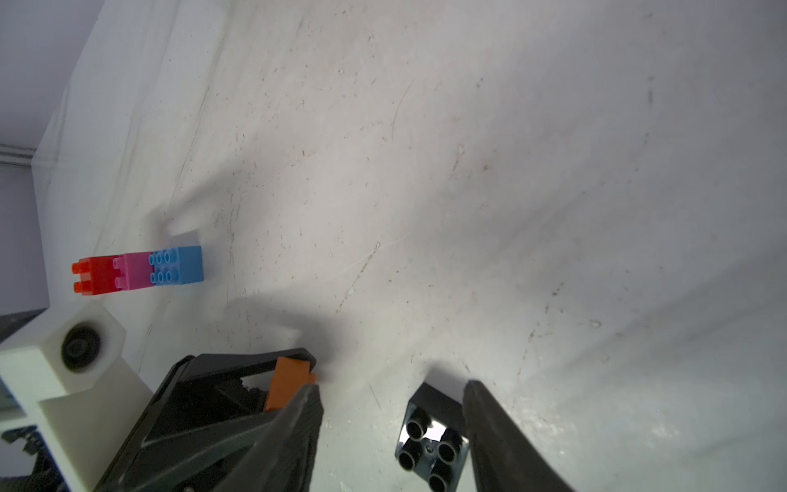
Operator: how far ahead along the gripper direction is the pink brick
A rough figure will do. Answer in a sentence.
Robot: The remaining forward travel before the fingers are even with the pink brick is 153 mm.
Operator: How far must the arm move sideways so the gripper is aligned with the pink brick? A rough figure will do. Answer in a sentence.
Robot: Lining my fingers up with the pink brick takes a sideways move of 236 mm to the left.
